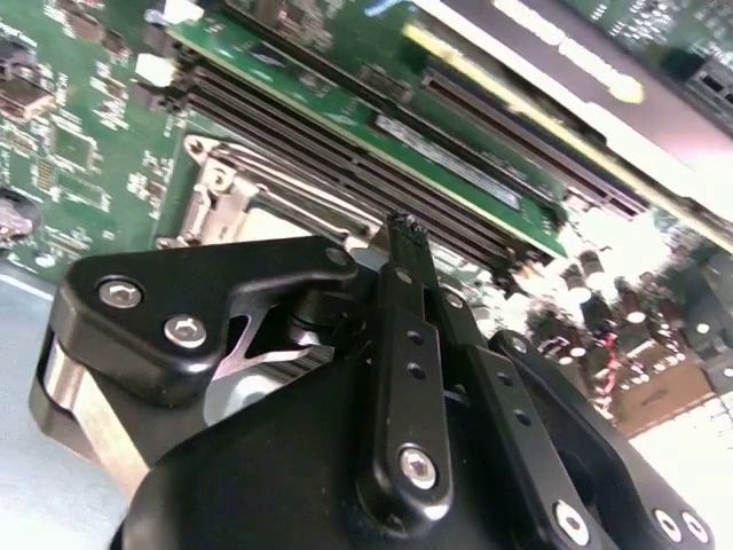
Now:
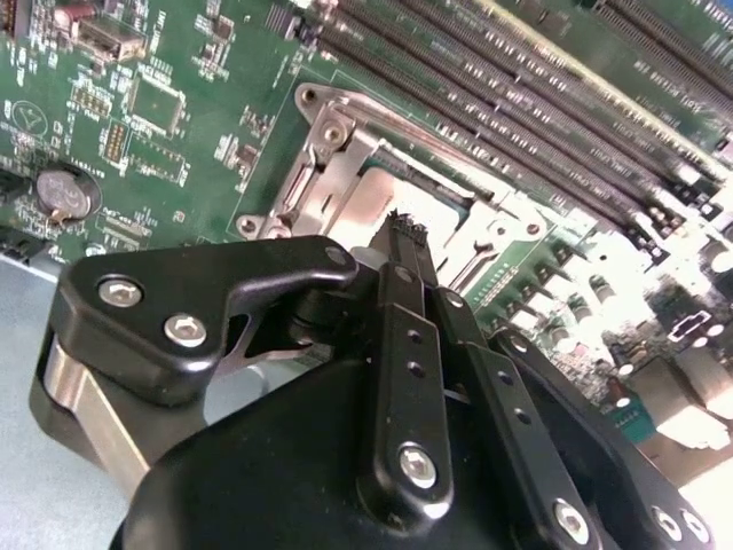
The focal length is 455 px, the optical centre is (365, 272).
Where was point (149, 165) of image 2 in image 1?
[75, 194]
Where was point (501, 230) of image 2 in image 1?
hidden
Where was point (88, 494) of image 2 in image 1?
[26, 467]
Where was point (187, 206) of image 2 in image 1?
[113, 228]
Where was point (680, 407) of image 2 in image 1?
hidden
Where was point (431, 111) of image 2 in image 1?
[298, 162]
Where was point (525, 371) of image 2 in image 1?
on the gripper
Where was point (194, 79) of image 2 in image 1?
[99, 128]
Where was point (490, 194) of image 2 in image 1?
[365, 228]
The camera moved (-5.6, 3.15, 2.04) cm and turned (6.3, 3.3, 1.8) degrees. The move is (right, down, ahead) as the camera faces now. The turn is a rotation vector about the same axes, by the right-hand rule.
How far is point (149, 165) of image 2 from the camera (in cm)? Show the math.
Same point in image 1: (75, 194)
Lens distortion: small
Without the rotation = (75, 194) rotated by (-6.3, -3.3, -1.8) degrees = (39, 252)
Disparity in x = 39 - 149 = -110 px
Pixels from centre = 39 - 365 = -326 px
Depth = (focal length · move right - pixels from centre · move ahead) / disparity = (455 · (-5.6) - (-326) · 2.04) / (-110) = (-2548 - (-665.04)) / (-110) = -1882.96 / (-110) = 17.1 cm
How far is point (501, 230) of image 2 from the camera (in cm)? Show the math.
Same point in image 1: hidden, so can't triangulate
Depth by eye ≈ 16.8 cm
